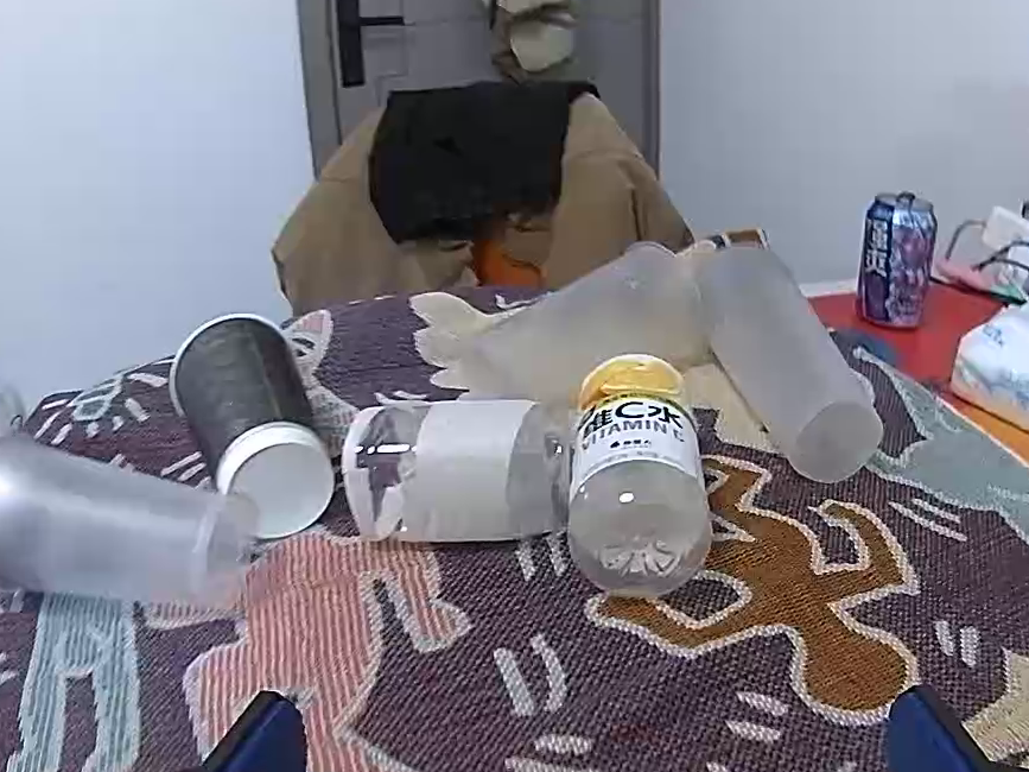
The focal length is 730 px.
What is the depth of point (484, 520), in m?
0.341
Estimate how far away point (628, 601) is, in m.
0.326
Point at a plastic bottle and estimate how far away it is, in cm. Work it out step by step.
Position in the image: (641, 505)
Endpoints: (572, 475), (703, 475)
Span in pixels = 703 - 572 = 131 px
Physical span ≈ 5.6 cm
Distance from the camera = focal length * physical span / span in pixels = 730 * 5.6 / 131 = 31.2 cm
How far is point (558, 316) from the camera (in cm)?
45.5
